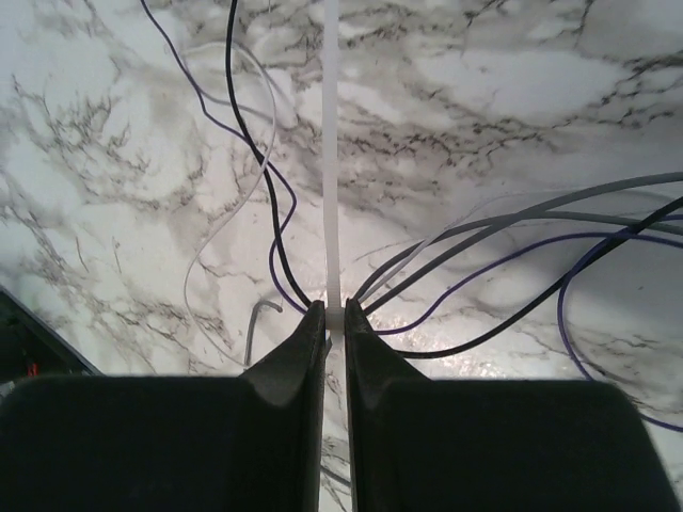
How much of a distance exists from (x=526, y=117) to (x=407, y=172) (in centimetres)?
5.3

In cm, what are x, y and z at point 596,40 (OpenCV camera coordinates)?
(8.9, -7.7, 14.5)

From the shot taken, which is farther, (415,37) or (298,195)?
(298,195)

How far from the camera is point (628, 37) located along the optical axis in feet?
0.462

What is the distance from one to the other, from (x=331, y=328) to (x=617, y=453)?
3.53 inches

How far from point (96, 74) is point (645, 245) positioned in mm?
347

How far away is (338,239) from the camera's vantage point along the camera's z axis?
0.215 metres

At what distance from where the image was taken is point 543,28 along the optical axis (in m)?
0.153

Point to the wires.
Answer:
(469, 243)

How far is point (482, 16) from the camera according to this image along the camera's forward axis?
16.3cm

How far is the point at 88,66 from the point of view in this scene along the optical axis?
0.991 ft

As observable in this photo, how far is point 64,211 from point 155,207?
5.02 inches

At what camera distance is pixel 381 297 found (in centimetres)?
20.9

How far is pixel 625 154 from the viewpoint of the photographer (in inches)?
5.78

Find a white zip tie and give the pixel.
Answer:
(331, 160)

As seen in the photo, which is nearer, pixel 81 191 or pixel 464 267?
pixel 464 267

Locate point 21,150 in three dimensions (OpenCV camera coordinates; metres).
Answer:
(-0.293, -0.098, 0.377)

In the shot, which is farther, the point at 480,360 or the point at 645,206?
the point at 480,360

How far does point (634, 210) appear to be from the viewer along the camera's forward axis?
5.84 inches
